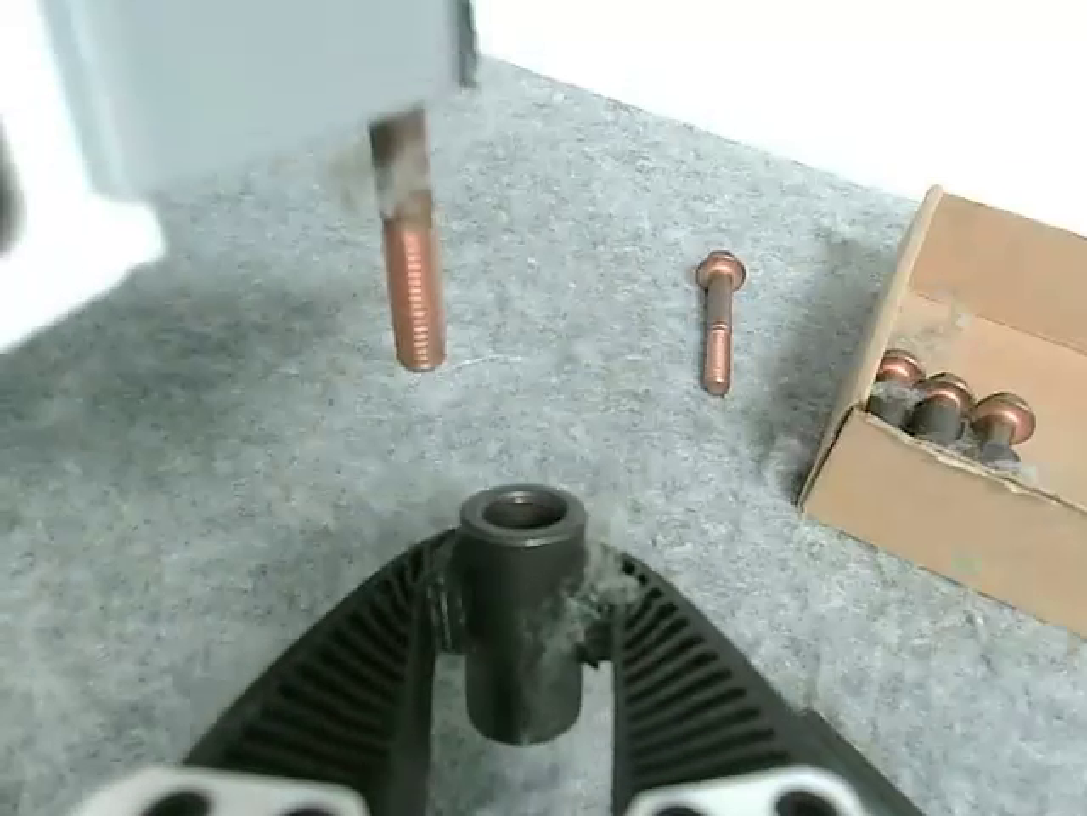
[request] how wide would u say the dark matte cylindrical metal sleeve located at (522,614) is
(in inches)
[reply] 0.6 in
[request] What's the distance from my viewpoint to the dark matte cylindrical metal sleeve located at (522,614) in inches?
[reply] 4.1 in
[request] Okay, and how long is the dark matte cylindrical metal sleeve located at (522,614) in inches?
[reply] 1.5 in
